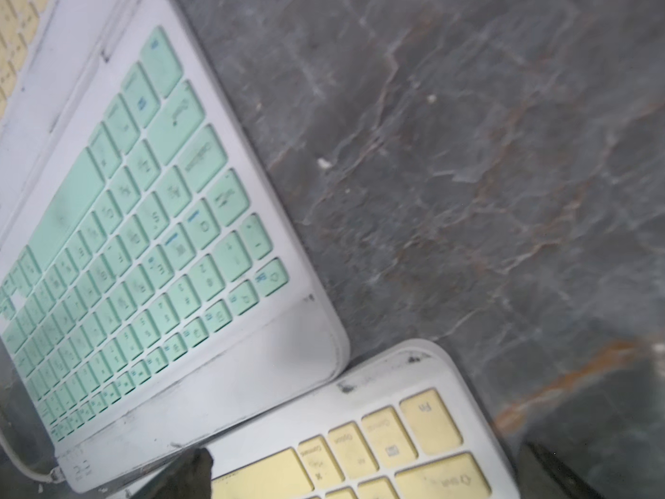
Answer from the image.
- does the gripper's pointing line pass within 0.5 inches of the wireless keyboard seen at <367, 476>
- No.
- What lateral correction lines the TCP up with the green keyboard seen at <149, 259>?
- 3.8 inches to the left.
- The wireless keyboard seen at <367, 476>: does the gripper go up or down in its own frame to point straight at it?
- Down.
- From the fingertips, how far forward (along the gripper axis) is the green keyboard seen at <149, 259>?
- Around 2.6 inches.
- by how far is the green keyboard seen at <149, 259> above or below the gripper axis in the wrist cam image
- 1.3 inches up.
